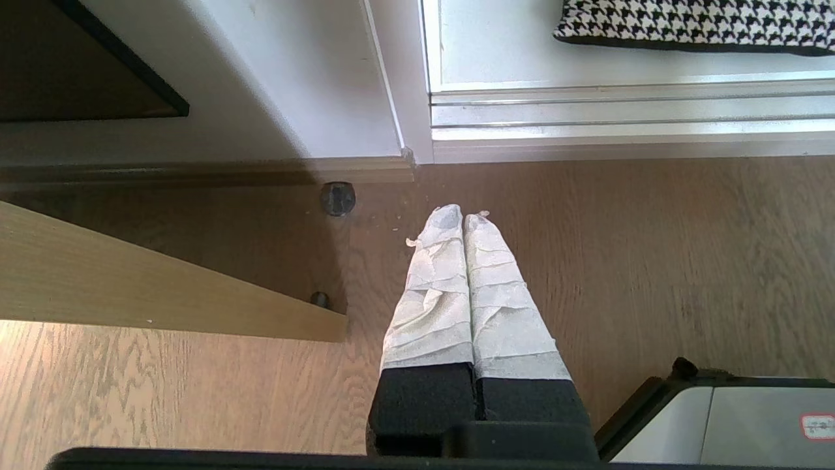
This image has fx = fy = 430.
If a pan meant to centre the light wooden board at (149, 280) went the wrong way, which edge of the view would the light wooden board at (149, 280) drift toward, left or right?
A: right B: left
B
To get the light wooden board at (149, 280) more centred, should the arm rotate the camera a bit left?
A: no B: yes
B
